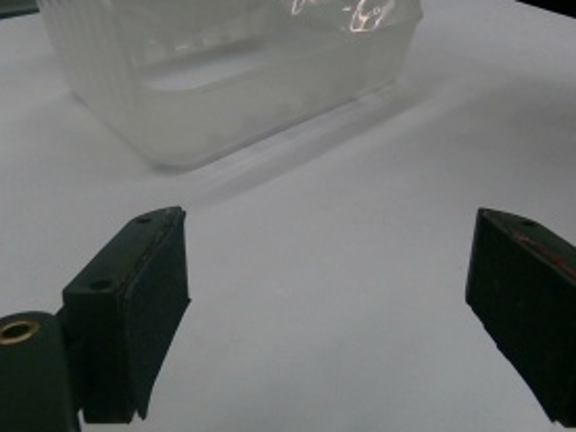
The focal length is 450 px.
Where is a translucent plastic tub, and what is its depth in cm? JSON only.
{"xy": [211, 51], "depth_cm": 36.0}
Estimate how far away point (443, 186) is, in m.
0.26
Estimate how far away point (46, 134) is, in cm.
26.4
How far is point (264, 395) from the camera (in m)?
0.16
